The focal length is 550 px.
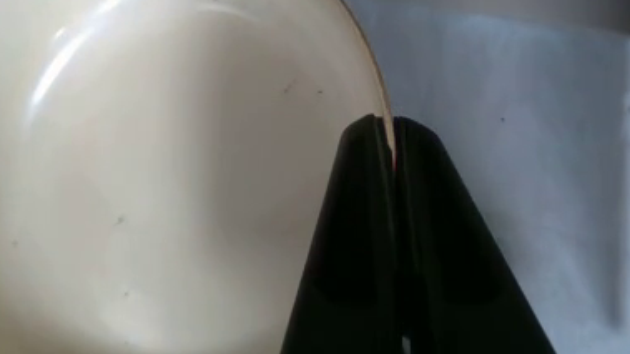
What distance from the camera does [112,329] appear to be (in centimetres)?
17.4

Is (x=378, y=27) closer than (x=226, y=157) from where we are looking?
No

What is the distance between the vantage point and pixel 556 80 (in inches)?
28.64

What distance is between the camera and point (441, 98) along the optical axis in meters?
0.78

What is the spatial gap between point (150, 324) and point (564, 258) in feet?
2.21

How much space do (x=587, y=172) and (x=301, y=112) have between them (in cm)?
66.5

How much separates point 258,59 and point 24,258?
96 mm

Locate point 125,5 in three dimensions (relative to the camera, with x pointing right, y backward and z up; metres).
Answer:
(-0.060, -0.174, 0.055)

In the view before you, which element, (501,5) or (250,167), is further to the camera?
(501,5)

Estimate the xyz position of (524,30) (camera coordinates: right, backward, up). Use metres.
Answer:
(0.298, -0.741, 0.207)

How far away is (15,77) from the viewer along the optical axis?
0.573 ft

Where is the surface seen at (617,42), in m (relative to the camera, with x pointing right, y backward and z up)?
(0.412, -0.702, 0.183)

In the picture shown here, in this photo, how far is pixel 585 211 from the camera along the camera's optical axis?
711 mm

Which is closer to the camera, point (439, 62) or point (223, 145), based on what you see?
point (223, 145)

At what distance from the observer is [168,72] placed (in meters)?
0.18

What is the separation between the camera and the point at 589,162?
2.335 feet

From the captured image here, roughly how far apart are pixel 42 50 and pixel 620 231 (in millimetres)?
726

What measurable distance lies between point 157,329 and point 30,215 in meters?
0.06

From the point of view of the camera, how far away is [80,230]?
18.0cm

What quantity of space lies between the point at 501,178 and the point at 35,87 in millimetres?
670

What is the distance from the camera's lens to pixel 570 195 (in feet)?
2.35
